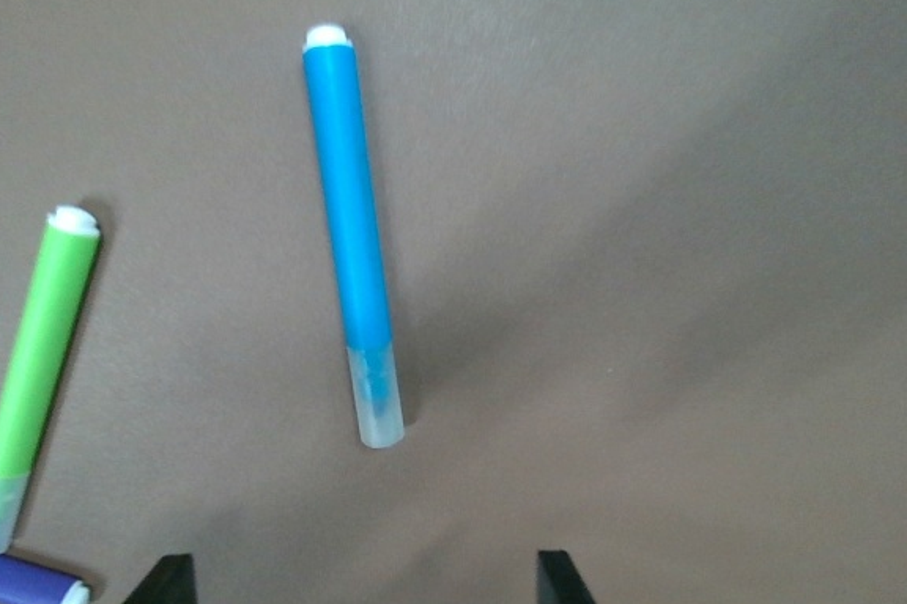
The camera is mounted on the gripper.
How should the jaws travel relative to themselves to get to the blue marker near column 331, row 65? Answer in inches.
left: 0.4, up: 5.5, forward: 1.1

